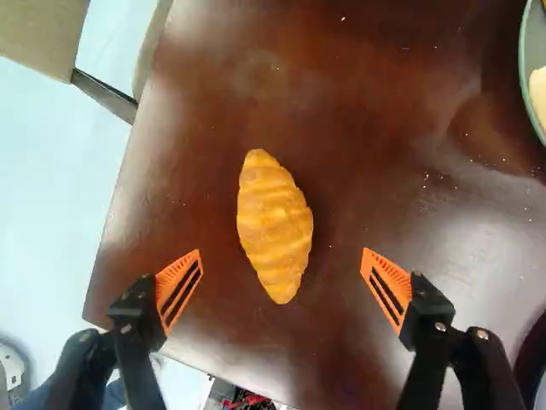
**Is it the croissant at (275, 227) or pixel (122, 213) that's closer to the camera? Use a full sentence.**
Between the croissant at (275, 227) and pixel (122, 213), the lens is nearest to the croissant at (275, 227).

**Is it pixel (391, 391) or pixel (496, 173) that's closer to the camera? Use a full sentence.**
Between pixel (391, 391) and pixel (496, 173), the lens is nearest to pixel (496, 173).

**Checking: how far is pixel (226, 112) from my camera right now? Use a full sentence.**
Relative to the camera, pixel (226, 112) sits at a depth of 202 mm.

**Compute the norm of the vector from the croissant at (275, 227) to pixel (391, 391). Use a full sentence.**
The Euclidean distance from the croissant at (275, 227) to pixel (391, 391) measures 237 mm.

**What's the distance from my viewpoint to pixel (169, 173)? Use a full sentence.**
The distance between the camera and pixel (169, 173) comes out to 212 mm.

